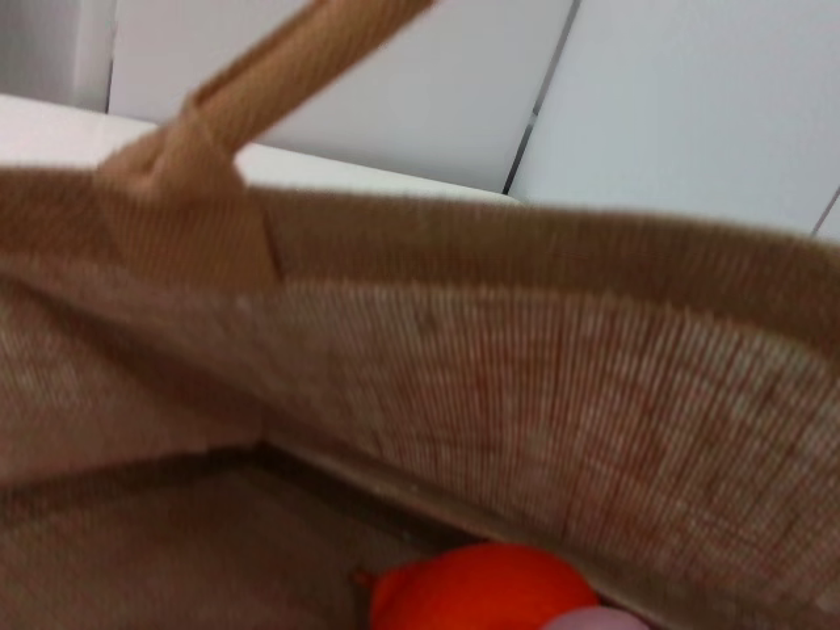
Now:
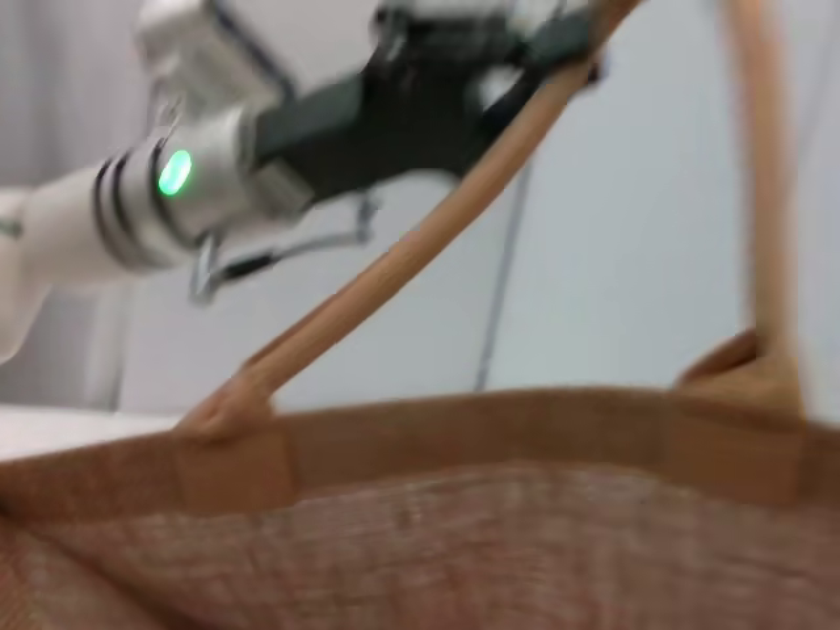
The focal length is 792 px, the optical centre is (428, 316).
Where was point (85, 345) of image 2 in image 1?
[70, 28]
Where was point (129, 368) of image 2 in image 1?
[119, 62]
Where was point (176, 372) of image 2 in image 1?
[174, 75]
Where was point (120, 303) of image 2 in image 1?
out of view
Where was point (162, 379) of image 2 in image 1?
[157, 82]
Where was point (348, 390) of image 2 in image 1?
[370, 125]
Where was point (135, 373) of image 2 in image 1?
[127, 70]
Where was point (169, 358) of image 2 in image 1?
[166, 58]
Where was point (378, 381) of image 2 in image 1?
[405, 119]
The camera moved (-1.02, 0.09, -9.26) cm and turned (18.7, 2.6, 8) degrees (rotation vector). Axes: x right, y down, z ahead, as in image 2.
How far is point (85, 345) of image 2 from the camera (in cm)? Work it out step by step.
Match in image 1: (70, 28)
Lens distortion: small
Corrected for the turn = (70, 28) rotated by (-18.7, -2.6, -8) degrees = (27, 347)
Disparity in x = 27 - 85 = -58 px
Pixels from centre = 27 - 428 = -401 px
Depth = (focal length * move right - pixels from centre * move ahead) / disparity = (792 * (-1.02) - (-401) * (-9.26)) / (-58) = (-807.84 - 3713.26) / (-58) = -4521.1 / (-58) = 78.0 cm
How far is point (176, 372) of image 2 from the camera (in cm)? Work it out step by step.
Match in image 1: (174, 75)
Lens distortion: small
Corrected for the turn = (174, 75) rotated by (-18.7, -2.6, -8) degrees = (131, 377)
Disparity in x = 131 - 176 = -45 px
Pixels from centre = 131 - 428 = -297 px
Depth = (focal length * move right - pixels from centre * move ahead) / disparity = (792 * (-1.02) - (-297) * (-9.26)) / (-45) = (-807.84 - 2750.22) / (-45) = -3558.06 / (-45) = 79.1 cm
